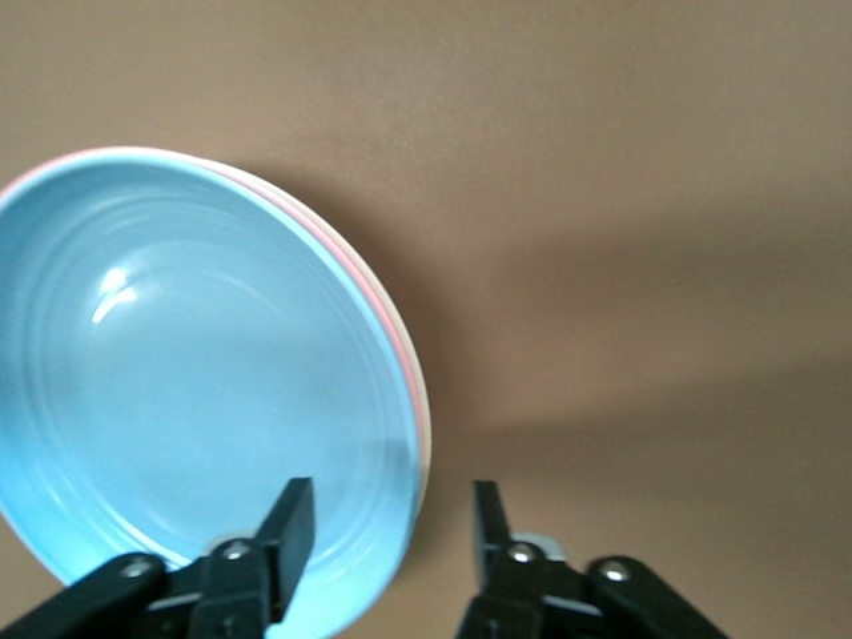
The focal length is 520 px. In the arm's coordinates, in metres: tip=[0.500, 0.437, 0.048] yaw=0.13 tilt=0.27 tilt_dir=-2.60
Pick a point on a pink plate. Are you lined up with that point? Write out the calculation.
Pink plate: pixel (394, 330)
Spot straight below the gripper: (409, 482)
Error right in the picture ≈ -0.005 m
Error up in the picture ≈ 0.054 m
Picture right, in the arm's axes = (cos(yaw), sin(yaw)) = (cos(0.13), sin(0.13)) = (0.992, 0.130)
Picture up, in the arm's axes = (-sin(yaw), cos(yaw)) = (-0.130, 0.992)
Move = error right × picture right + error up × picture up = -0.005 × (0.992, 0.130) + 0.054 × (-0.130, 0.992) = (-0.012, 0.053) m
Target = tip + move = (0.500, 0.437) + (-0.012, 0.053) = (0.488, 0.490) m
Length of the move = √((-0.012)² + 0.053²) = 0.054 m
Lined up (within 0.02 m)? 0.054 ≥ 0.02, so no
